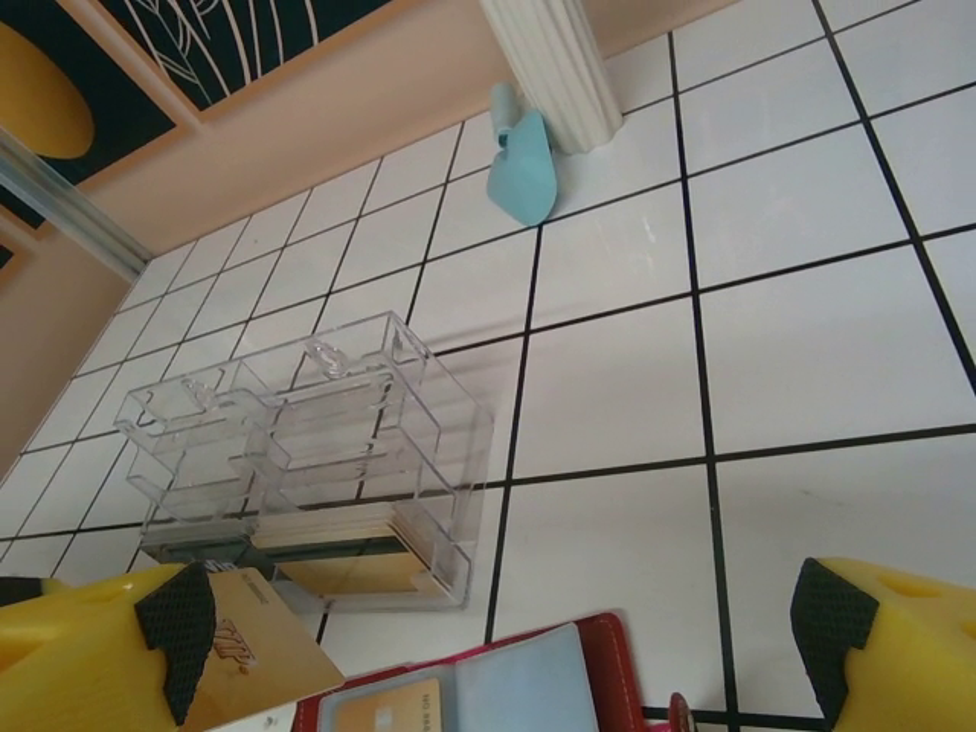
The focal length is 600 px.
1. Which ways, and how much each, should the gripper shift so its fingertips land on the white vase? Answer in centimeters.
Approximately 3.4cm to the right, 9.3cm up and 37.1cm forward.
2. What is the lateral distance, with direction, from the gripper tips to the red card holder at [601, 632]? Answer in centimeters.
My estimate is 4.3cm to the right.
3. What is the projected distance from the fingertips to the red card holder along the approach direction? Answer in centimeters.
Estimated 9.8cm.
4. In the wrist camera, up or down from the end effector centerline, how far is the red card holder? Answer in centimeters.
Approximately 12.5cm down.
